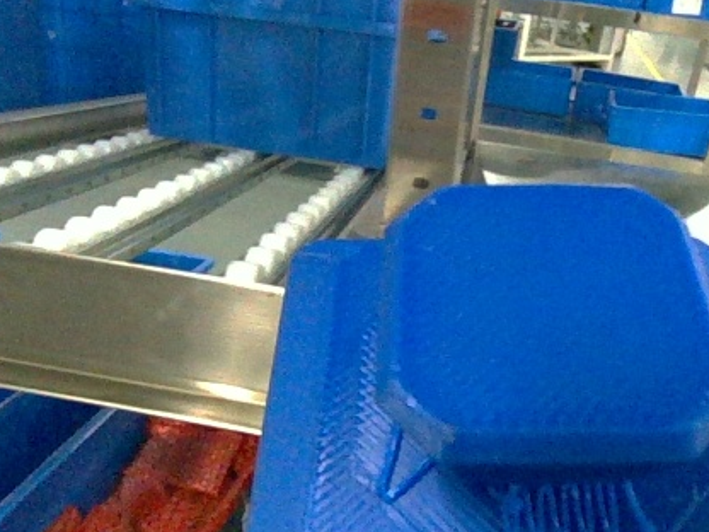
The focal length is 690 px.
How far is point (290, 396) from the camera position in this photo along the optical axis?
6.8cm

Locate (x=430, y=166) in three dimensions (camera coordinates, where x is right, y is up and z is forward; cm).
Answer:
(5.3, 6.9, 48.0)

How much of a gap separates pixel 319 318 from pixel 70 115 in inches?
36.15

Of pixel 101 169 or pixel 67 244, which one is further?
pixel 101 169

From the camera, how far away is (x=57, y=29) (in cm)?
94.7

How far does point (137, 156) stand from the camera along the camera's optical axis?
89.2 centimetres

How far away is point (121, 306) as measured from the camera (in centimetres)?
42.0

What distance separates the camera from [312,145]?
87.0 cm

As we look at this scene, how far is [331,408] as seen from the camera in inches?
2.63

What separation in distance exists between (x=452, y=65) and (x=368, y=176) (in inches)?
16.56

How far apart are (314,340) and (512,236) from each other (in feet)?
0.073

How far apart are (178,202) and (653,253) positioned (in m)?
0.661

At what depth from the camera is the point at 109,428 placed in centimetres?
94.8

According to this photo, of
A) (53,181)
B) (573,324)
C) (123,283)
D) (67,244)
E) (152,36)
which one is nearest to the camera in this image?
(573,324)

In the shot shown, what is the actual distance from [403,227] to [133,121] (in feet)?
3.408

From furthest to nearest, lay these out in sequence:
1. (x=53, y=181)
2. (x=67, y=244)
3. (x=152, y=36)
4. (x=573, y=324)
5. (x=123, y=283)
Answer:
1. (x=152, y=36)
2. (x=53, y=181)
3. (x=67, y=244)
4. (x=123, y=283)
5. (x=573, y=324)

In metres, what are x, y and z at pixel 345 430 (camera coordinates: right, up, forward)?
(-0.001, -0.016, 0.066)

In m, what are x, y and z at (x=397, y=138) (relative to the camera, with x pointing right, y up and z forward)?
(0.030, 0.087, 0.477)

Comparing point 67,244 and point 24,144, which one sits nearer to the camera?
point 67,244

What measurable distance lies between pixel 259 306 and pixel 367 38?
0.496 meters

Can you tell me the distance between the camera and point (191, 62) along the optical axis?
872 mm

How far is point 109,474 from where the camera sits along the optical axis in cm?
95.4

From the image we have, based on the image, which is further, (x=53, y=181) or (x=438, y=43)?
(x=53, y=181)
